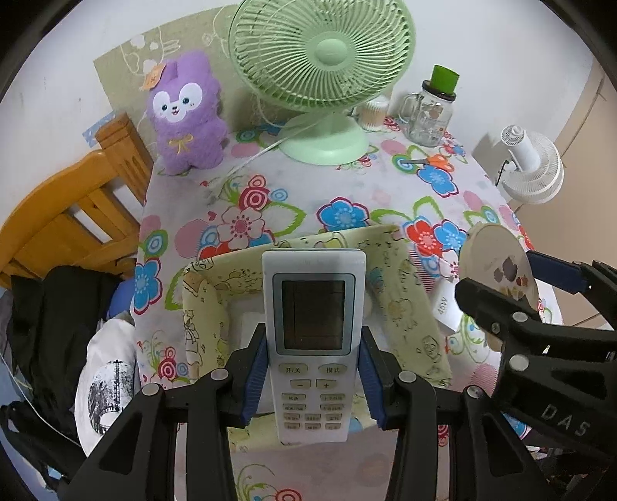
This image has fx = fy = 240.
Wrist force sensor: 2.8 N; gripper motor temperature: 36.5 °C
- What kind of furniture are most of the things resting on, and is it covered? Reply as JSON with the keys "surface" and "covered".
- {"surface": "table", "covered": true}
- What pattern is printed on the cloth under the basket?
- Colourful flowers and circles
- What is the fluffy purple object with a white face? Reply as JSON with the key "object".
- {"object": "plush toy"}
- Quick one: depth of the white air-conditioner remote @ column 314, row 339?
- 4.0 in
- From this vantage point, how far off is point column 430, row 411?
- 2.2 in
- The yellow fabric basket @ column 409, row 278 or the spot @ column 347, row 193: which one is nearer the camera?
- the yellow fabric basket
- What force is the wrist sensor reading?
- The wrist force sensor reads 2.8 N.
